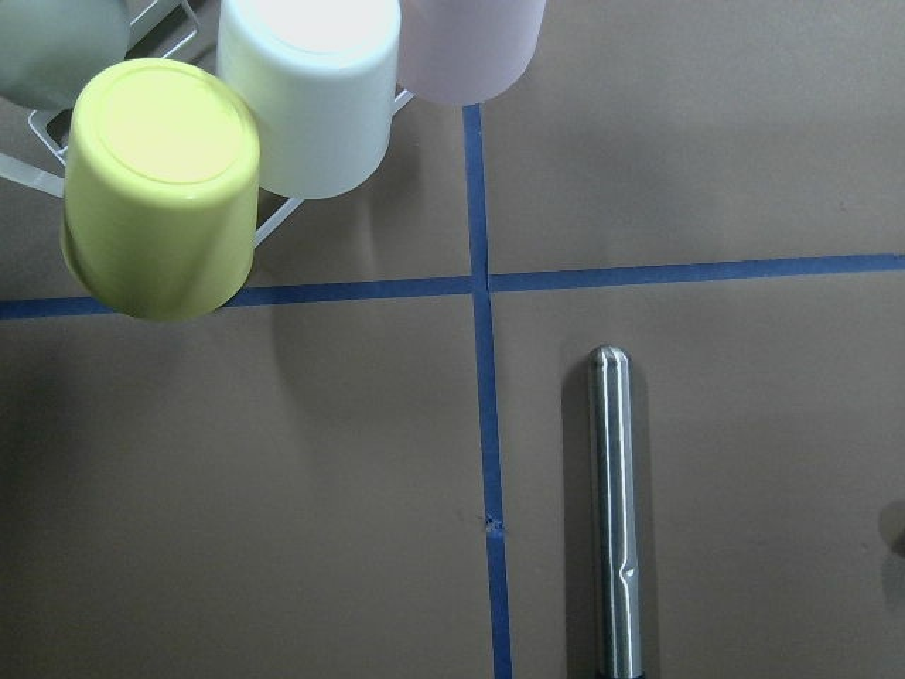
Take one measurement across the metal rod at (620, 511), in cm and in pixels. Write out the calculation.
True size ≈ 1.9 cm
Edge pixels: (599, 512), (634, 511)
Size in the image = sqrt((634 - 599)^2 + (512 - 511)^2) = 35 px
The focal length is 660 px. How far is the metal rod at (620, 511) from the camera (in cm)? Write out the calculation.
Depth = focal length * true size / size in the image = 660 * 1.9 / 35 = 35.8 cm
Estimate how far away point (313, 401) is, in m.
0.36
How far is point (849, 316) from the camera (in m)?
0.37
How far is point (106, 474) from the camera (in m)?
0.36
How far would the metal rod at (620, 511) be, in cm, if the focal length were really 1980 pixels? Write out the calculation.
Depth = focal length * true size / size in the image = 1980 * 1.9 / 35 = 107.5 cm
